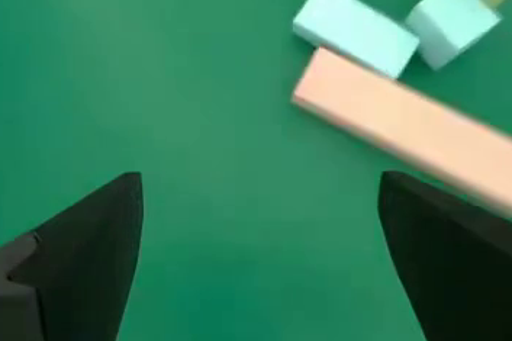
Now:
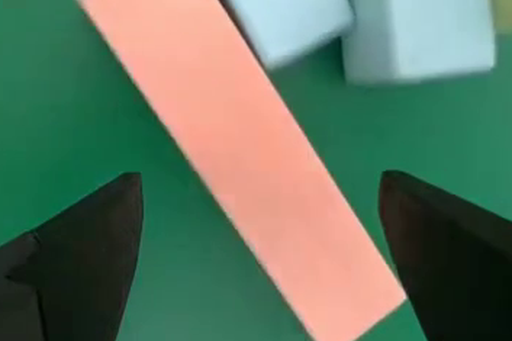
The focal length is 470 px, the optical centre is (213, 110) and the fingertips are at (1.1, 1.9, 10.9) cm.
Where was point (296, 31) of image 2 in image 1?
[397, 58]
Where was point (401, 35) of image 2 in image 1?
[447, 32]
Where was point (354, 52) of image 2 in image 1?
[429, 55]
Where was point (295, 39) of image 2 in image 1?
[399, 62]
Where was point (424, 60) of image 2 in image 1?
[464, 37]
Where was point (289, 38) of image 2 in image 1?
[396, 63]
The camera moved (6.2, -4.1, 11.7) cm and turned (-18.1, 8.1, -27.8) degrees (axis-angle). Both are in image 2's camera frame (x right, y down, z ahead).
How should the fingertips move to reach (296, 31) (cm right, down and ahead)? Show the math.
Same point in image 1: (397, 58)
Lens distortion: small
Corrected for the turn = (397, 58) rotated by (18.1, -8.1, 27.8) degrees = (372, -10)
Shift in x = 372 - 296 = 76 px
Pixels from centre = 372 - 213 = 159 px
Depth = (focal length × move right - pixels from centre × move ahead) / shift = (470 × 6.2 - 159 × 11.7) / 76 = (2914 - 1860.3) / 76 = 1053.7 / 76 = 13.9 cm
Right of the camera = (x - centre x) × depth / focal length = (296 - 213) × 13.9 / 470 = 2.5 cm
Down from the camera = (y - centre y) × depth / focal length = (31 - 110) × 13.9 / 470 = -2.3 cm
Offset = (right, down, depth) - fingertips = (2.5, -2.3, 13.9) - (1.1, 1.9, 10.9) = (1.4, -4.2, 3.0) cm
Between the fingers? no
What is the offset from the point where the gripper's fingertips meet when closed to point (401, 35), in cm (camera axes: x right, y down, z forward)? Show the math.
Same point in image 1: (447, 32)
Lens distortion: small
Corrected for the turn = (447, 32) rotated by (18.1, -8.1, 27.8) degrees = (427, -9)
Shift in y = -9 - 35 = -44 px
Pixels from centre = -9 - 110 = -119 px
Depth = (focal length × move down - pixels from centre × move ahead) / shift = (470 × (-4.1) - (-119) × 11.7) / (-44) = (-1927 - (-1392.3)) / (-44) = -534.7 / (-44) = 12.2 cm
Right of the camera = (x - centre x) × depth / focal length = (401 - 213) × 12.2 / 470 = 4.9 cm
Down from the camera = (y - centre y) × depth / focal length = (35 - 110) × 12.2 / 470 = -1.9 cm
Offset = (right, down, depth) - fingertips = (4.9, -1.9, 12.2) - (1.1, 1.9, 10.9) = (3.8, -3.8, 1.3) cm
Between the fingers? no
